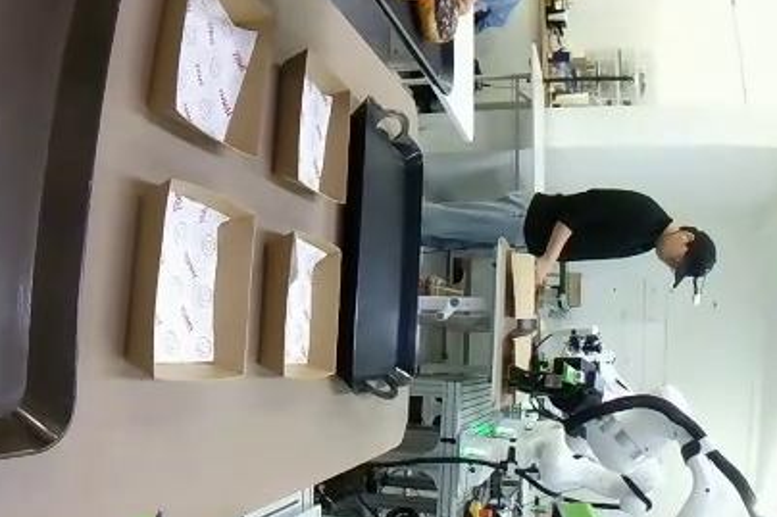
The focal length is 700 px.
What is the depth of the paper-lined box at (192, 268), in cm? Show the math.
Physical size ≈ 15.5 cm
Endpoints: (184, 379), (199, 187)
Size in the image = sqrt((199 - 184)^2 + (379 - 187)^2) = 193 px
Depth = focal length * physical size / size in the image = 700 * 15.5 / 193 = 56.2 cm
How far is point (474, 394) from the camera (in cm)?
261.6
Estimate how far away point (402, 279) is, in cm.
110.3
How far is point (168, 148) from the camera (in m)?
0.517
